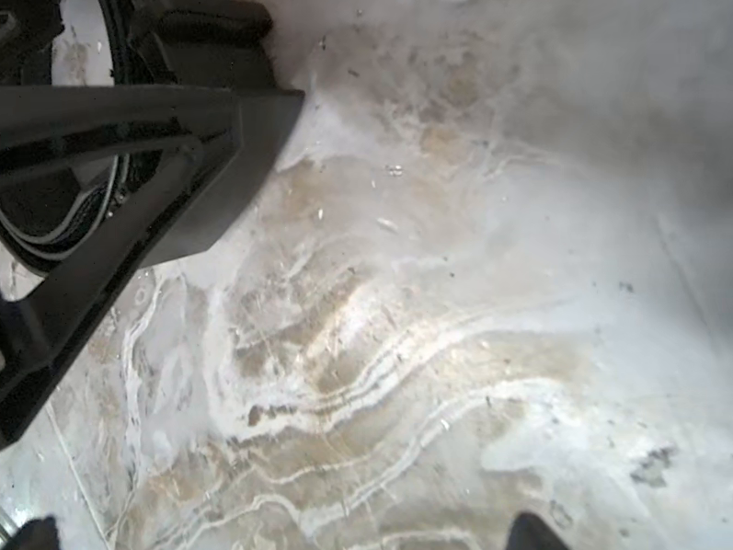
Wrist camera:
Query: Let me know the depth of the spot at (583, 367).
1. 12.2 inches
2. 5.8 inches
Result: 2
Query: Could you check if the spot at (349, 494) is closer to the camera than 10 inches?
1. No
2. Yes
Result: 2
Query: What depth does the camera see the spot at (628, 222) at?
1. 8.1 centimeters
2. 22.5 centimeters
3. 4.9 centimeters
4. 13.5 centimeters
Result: 4
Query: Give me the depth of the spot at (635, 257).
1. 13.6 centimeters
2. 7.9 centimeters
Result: 1
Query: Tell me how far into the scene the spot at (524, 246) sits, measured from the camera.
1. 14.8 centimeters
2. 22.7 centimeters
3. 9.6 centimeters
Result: 1
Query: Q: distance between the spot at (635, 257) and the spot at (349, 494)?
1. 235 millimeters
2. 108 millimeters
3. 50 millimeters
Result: 2
